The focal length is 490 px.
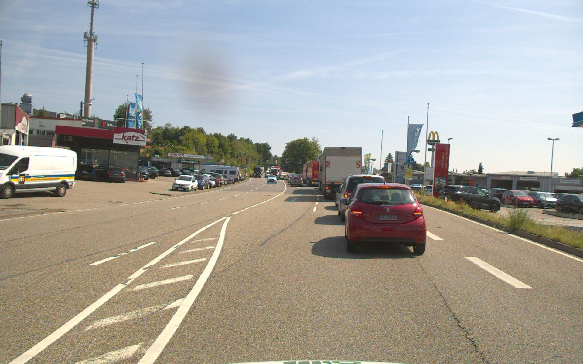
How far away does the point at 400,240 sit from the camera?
10.0 meters

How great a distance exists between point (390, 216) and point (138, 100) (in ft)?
152

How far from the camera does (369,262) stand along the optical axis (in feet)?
30.6

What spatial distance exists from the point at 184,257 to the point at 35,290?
3185 mm

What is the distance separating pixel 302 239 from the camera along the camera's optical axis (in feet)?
41.7

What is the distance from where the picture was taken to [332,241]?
41.0 ft

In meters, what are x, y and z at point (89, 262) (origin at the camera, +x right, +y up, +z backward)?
(-3.77, -1.45, -8.94)

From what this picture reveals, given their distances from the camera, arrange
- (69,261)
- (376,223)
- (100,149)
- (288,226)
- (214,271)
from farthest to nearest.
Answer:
(100,149)
(288,226)
(376,223)
(69,261)
(214,271)

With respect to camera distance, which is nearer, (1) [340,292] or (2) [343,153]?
(1) [340,292]

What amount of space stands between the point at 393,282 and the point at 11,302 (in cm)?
518

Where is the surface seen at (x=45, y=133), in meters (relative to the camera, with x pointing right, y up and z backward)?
(-25.16, 4.41, -49.17)

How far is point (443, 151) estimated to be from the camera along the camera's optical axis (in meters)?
36.9

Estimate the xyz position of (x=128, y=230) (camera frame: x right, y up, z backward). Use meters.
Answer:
(-4.85, -1.44, -14.19)

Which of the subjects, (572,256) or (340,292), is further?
(572,256)

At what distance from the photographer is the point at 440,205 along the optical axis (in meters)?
28.8

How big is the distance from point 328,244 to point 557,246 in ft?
18.6

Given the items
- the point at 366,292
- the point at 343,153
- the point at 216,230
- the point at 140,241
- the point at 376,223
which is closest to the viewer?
the point at 366,292

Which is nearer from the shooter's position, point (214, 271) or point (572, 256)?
point (214, 271)

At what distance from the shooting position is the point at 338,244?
466 inches

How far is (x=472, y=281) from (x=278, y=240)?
229 inches

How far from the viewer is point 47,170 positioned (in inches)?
1014

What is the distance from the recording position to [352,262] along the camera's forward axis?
9.34m

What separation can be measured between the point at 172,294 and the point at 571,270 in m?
6.93
